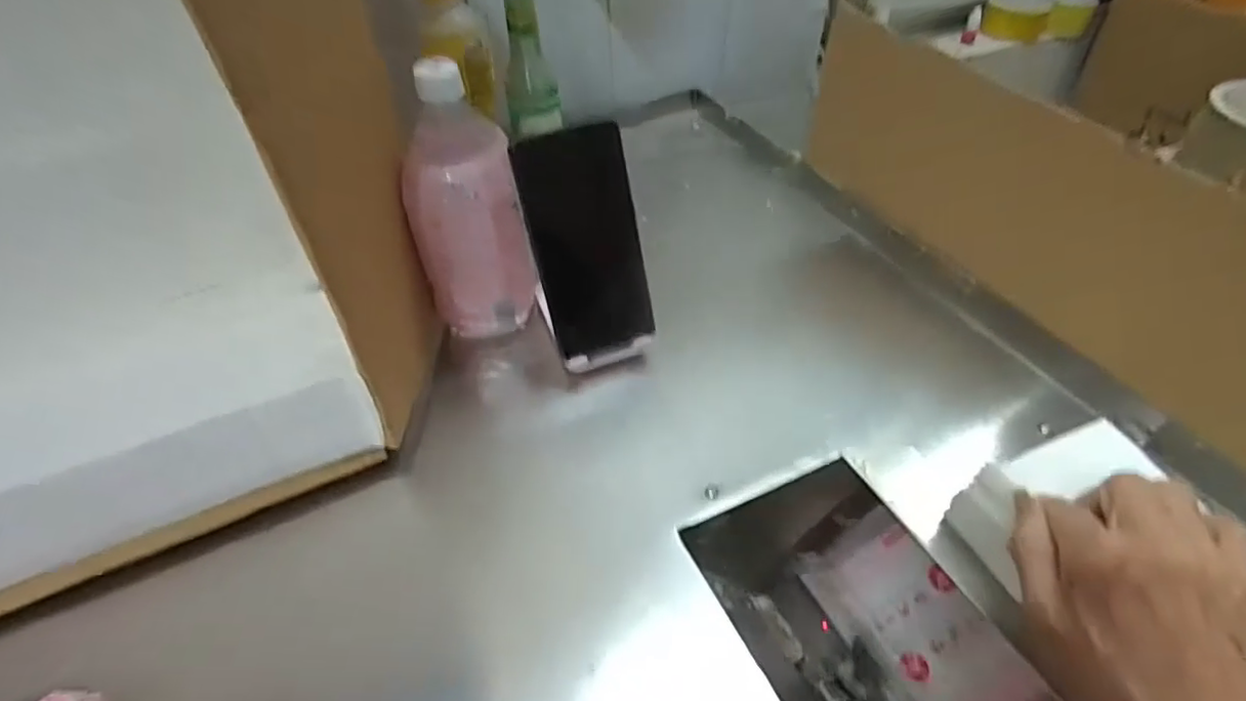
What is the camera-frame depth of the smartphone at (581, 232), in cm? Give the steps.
Edges: (560, 130), (611, 365)
True size parallel to the image plane ≈ 17.1 cm
Size in pixels = √((611 − 560)² + (365 − 130)²) = 240 px
Focal length ≈ 630 px
Distance = focal length × true size / size in pixels = 630 × 17.1 / 240 = 44.9 cm
